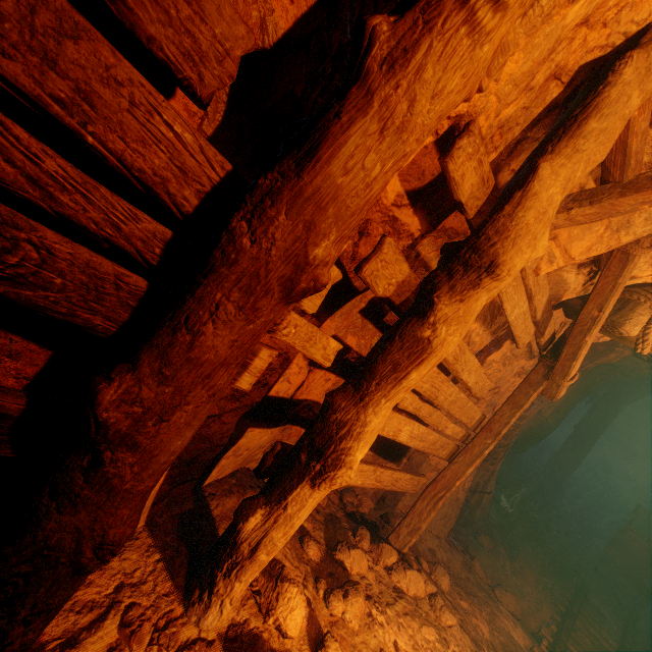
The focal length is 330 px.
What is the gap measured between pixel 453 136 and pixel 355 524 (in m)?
4.23

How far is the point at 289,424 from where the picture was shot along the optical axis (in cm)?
325

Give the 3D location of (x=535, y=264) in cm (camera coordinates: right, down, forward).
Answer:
(173, -51, 270)

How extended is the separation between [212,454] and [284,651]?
131 cm

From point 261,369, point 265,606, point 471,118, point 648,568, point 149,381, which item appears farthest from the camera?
point 648,568

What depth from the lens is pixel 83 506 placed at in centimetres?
108

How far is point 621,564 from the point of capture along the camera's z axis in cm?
604

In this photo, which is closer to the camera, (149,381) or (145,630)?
(149,381)

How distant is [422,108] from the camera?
1018 millimetres

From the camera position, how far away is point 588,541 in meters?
7.75

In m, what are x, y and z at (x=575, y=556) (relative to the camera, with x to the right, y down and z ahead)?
(5.29, 4.90, 6.93)

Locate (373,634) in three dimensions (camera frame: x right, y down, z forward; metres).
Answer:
(0.39, 2.53, 2.67)

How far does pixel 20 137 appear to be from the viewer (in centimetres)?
79

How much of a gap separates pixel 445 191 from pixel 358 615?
332cm

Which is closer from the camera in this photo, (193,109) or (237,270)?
(237,270)

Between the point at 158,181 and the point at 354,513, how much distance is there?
446 cm

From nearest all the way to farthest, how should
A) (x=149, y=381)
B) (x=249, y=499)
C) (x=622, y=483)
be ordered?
(x=149, y=381), (x=249, y=499), (x=622, y=483)

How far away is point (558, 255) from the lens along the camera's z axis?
2.69 m

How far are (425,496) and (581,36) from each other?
417 centimetres

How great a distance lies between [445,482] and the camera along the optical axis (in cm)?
382

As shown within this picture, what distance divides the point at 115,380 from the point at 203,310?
33 centimetres

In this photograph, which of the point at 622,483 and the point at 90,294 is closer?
the point at 90,294

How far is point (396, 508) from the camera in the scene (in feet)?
16.1
